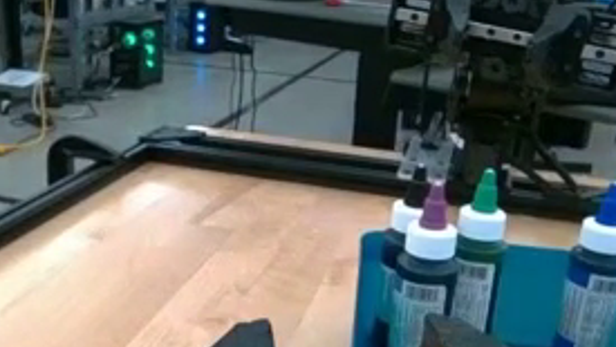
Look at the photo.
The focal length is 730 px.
distance from camera to the spot at (106, 81)	388 cm
depth to the spot at (84, 25)	362 cm
camera-nearest of the spot at (402, 32) and the spot at (131, 314)	the spot at (131, 314)
lens-to-spot at (30, 260) distance	54 cm
3D dist the spot at (402, 32) to the spot at (30, 260)	34 cm
closer one (the spot at (75, 153), the spot at (556, 16))	the spot at (556, 16)
